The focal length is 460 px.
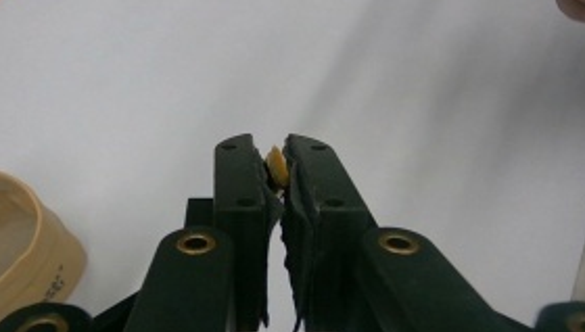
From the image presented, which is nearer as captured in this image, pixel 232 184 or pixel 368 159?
pixel 232 184

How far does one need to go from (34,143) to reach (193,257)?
309 millimetres

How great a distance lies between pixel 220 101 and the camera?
351mm

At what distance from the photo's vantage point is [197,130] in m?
0.338

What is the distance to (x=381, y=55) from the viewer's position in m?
0.380

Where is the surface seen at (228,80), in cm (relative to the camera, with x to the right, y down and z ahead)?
(-5.1, -6.7, 36.0)

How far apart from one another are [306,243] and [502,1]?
39.7 centimetres

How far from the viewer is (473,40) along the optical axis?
1.284ft

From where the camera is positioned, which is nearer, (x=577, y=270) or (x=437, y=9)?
(x=577, y=270)

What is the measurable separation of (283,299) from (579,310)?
23.2 centimetres

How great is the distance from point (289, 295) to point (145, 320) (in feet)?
0.783

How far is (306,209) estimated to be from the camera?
90 mm

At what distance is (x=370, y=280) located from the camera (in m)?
0.074

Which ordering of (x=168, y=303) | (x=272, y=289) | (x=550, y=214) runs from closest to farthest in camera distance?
(x=168, y=303) < (x=272, y=289) < (x=550, y=214)

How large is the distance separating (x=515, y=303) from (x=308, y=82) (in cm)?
21.0

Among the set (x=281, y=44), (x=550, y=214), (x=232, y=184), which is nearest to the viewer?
(x=232, y=184)

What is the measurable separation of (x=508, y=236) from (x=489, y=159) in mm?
58

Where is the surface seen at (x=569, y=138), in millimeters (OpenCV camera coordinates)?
(198, -19, 354)

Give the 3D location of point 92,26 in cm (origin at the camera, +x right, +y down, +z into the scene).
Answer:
(-17.1, -12.0, 37.7)

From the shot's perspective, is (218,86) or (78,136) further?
(218,86)

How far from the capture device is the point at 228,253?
0.075 metres

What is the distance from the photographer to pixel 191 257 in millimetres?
73

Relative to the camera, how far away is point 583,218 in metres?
0.326
